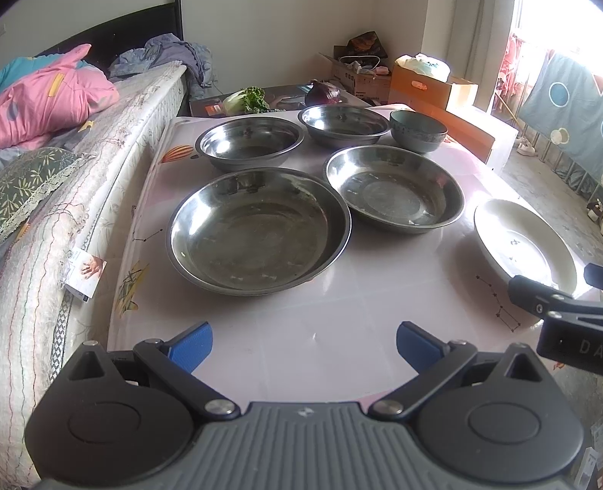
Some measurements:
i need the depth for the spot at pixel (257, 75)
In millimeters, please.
1689 mm or so.

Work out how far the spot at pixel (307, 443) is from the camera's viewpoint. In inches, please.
Around 1.9 in.

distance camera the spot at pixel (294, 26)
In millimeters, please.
Looks like 1487 mm.

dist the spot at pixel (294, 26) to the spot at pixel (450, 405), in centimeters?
Around 207.3 cm.

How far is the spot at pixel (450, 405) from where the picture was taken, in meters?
The camera is 0.054 m from the spot at pixel (450, 405).

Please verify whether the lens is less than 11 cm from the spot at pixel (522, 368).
Yes.

